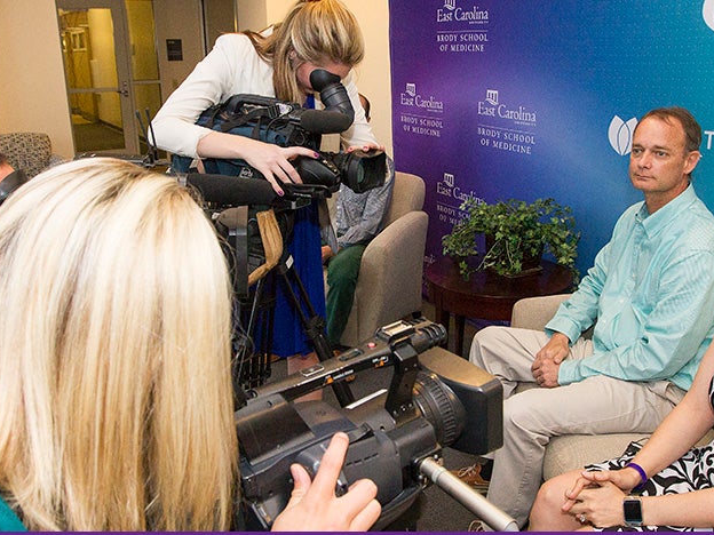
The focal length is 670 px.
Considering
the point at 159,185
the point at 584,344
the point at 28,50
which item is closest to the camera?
the point at 159,185

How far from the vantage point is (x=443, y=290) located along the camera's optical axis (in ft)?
8.79

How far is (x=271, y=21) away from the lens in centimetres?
583

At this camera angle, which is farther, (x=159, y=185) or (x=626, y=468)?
(x=626, y=468)

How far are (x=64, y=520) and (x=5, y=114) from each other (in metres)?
7.33

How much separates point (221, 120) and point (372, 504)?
1332mm

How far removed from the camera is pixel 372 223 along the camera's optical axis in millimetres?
3329

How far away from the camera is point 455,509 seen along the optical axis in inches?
87.1

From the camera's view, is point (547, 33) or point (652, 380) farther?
point (547, 33)

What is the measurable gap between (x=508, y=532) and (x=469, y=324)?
3.06 m

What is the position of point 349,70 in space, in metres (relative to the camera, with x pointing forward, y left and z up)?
(1.88, 0.02, 0.55)

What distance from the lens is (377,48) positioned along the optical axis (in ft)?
16.1

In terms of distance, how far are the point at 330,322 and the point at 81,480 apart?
7.85 feet

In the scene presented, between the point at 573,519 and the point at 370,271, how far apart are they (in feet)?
5.42

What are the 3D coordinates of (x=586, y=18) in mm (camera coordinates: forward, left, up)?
(2607, -904, 980)

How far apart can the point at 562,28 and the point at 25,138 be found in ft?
16.8

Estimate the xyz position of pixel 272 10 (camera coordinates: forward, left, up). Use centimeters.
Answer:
(581, 71, 219)

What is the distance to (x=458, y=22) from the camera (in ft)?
11.1

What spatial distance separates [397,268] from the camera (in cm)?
312

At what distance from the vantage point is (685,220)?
190 cm

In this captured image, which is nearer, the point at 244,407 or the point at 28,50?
the point at 244,407

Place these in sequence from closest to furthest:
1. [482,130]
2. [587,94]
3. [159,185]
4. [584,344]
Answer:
1. [159,185]
2. [584,344]
3. [587,94]
4. [482,130]

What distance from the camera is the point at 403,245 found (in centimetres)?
312
